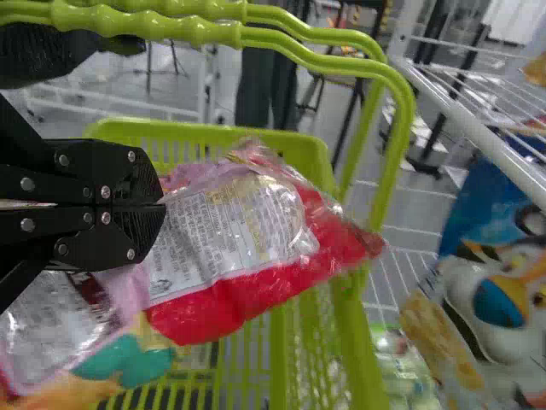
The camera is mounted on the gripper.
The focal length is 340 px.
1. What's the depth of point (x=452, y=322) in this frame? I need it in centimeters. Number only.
34.7
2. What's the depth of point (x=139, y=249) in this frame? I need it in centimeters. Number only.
14.9
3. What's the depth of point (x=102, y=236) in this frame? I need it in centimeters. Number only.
13.0
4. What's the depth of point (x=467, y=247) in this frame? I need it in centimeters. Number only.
36.4
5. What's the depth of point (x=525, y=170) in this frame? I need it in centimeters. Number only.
17.2
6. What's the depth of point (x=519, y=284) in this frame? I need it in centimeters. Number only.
30.2
